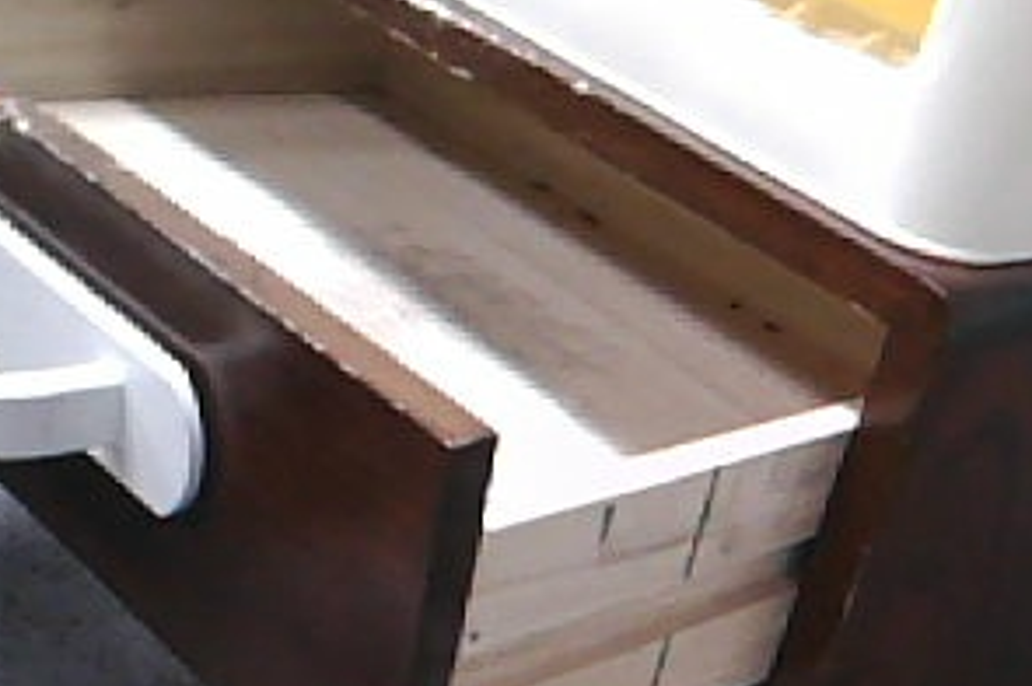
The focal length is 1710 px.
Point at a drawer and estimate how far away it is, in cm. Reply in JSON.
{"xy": [474, 523], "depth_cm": 27.0}
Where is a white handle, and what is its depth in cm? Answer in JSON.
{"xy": [78, 383], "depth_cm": 29.8}
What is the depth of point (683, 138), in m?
0.360
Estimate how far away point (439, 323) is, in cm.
44.5
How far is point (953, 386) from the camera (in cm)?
33.0
